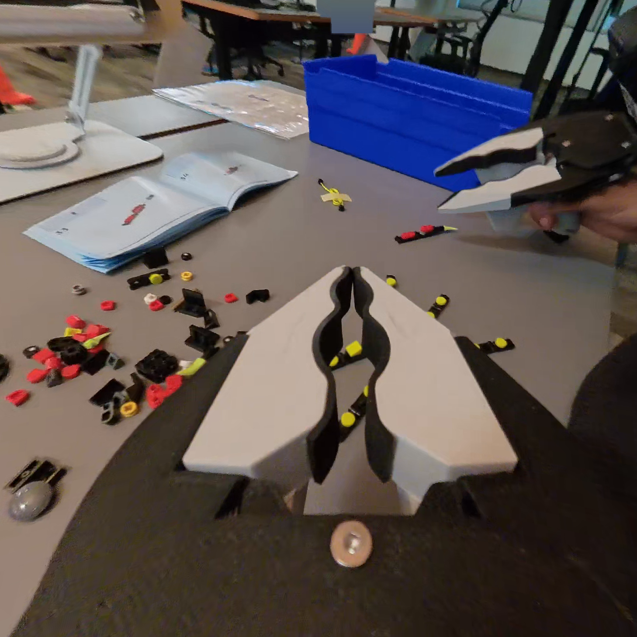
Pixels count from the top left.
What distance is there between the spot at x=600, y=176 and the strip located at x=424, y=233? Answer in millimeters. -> 157 mm
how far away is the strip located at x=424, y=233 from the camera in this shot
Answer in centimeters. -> 36.1 cm
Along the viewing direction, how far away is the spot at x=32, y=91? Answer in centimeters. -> 273.1 cm
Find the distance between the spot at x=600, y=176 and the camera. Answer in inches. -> 9.8 in
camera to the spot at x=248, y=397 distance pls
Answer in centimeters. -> 8.1 cm
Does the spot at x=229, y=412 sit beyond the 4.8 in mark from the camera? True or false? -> False
